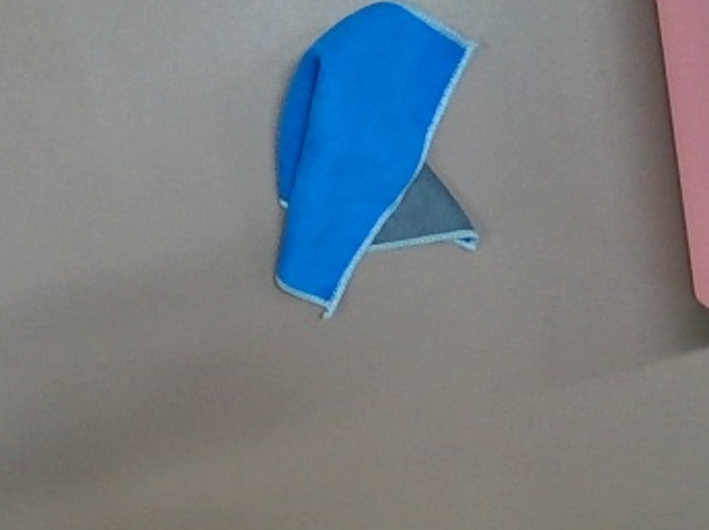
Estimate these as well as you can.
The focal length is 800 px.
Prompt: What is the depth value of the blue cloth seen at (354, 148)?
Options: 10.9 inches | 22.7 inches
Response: 22.7 inches

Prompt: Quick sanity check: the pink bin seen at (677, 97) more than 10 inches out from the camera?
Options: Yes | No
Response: Yes

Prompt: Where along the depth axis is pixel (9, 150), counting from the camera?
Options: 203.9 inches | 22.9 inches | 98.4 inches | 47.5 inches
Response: 22.9 inches

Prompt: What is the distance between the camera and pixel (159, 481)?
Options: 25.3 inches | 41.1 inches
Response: 25.3 inches

